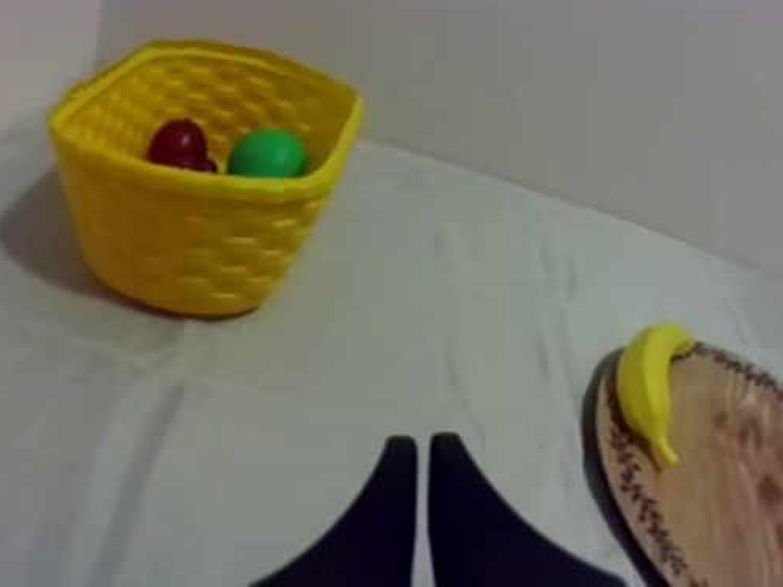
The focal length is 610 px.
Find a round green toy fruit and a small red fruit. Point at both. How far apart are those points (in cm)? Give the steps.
Round green toy fruit: pixel (269, 153), depth ≈ 39.6 cm
Small red fruit: pixel (179, 143), depth ≈ 40.8 cm
Gap across the image ≈ 7.3 cm
Depth gap = 40.8 - 39.6 = 1.2 cm
Total distance = sqrt(gap across the image^2 + depth gap^2) = sqrt(7.3^2 + 1.2^2) = 7.4 cm
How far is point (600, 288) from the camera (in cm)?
52.3
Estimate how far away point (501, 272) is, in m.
0.50
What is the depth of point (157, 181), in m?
0.28
